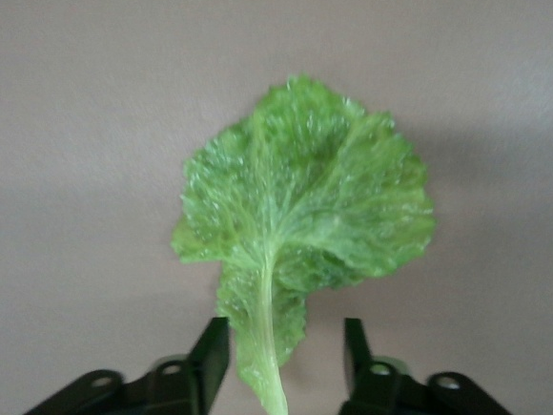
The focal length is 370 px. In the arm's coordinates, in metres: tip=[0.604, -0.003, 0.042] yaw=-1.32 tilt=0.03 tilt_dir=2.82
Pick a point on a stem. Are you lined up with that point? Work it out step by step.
Stem: at (266, 360)
Going straight down, the gripper lands at: (290, 315)
Gap right in the picture: about -0.012 m
Gap up in the picture: about -0.020 m
Picture right, in the arm's axes = (cos(yaw), sin(yaw)) = (cos(-1.32), sin(-1.32)) = (0.248, -0.969)
Picture up, in the arm's axes = (-sin(yaw), cos(yaw)) = (0.969, 0.248)
Move = gap right * picture right + gap up * picture up = -0.012 * (0.248, -0.969) + (-0.020) * (0.969, 0.248) = (-0.022, 0.007) m
New position = tip + move = (0.604, -0.003) + (-0.022, 0.007) = (0.582, 0.004) m
Distance to move = sqrt((-0.022)^2 + 0.007^2) = 0.023 m
Lined up (within 0.02 m)? 0.023 >= 0.02, so no
